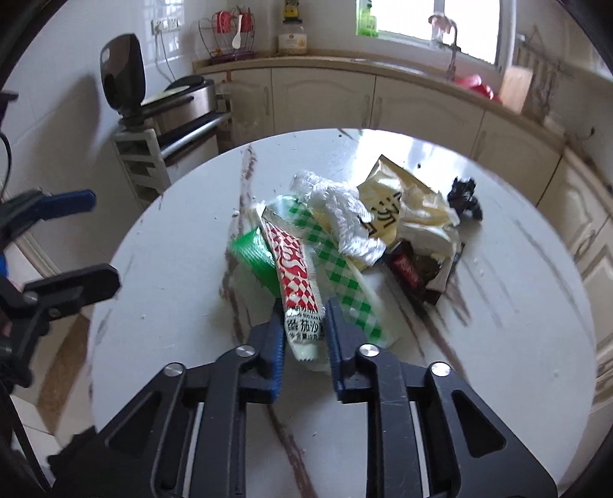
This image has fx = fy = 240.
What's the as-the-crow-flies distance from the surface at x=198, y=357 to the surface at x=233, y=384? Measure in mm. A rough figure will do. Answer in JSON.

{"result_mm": 82}

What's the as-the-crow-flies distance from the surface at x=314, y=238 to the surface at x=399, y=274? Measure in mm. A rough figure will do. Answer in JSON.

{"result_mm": 63}

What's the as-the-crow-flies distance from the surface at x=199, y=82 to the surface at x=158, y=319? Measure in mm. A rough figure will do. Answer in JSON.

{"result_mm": 846}

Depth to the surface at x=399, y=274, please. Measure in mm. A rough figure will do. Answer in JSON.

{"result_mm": 151}

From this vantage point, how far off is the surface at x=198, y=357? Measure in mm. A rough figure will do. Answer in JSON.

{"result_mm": 124}

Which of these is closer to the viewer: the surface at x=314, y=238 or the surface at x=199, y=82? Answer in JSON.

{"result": "surface at x=314, y=238"}

